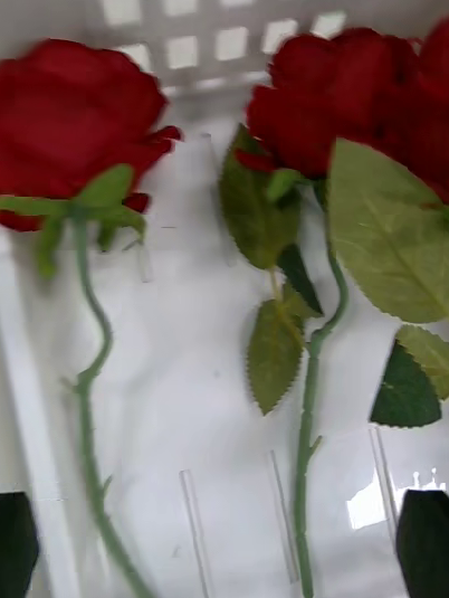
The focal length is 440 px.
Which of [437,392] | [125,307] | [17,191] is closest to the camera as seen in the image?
[437,392]

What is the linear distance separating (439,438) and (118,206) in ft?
0.695

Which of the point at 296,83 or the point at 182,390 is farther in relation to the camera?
the point at 182,390

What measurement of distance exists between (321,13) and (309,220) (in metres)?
0.099

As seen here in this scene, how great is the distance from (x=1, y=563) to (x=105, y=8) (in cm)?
19.3

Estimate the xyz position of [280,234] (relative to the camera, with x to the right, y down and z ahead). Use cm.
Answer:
(2.9, -3.4, 23.2)

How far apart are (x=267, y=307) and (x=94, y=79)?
0.136 meters

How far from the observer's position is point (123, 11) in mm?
178

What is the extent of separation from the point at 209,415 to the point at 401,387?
0.394 feet

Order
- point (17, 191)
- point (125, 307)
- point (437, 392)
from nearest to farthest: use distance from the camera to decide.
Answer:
point (437, 392), point (17, 191), point (125, 307)

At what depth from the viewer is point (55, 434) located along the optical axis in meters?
0.209

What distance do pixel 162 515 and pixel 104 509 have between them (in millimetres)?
31

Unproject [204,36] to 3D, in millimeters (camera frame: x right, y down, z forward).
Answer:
(-9, -125, 204)

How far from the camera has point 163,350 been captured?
23.5cm

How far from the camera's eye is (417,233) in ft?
0.525

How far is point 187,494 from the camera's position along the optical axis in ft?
0.776

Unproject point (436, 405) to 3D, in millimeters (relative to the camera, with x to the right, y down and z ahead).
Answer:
(66, 33, 140)

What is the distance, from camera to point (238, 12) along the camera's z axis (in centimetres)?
19.3

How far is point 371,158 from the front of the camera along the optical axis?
0.151 meters

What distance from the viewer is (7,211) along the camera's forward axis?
189 millimetres

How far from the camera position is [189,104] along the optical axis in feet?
0.776

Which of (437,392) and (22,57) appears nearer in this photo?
(437,392)
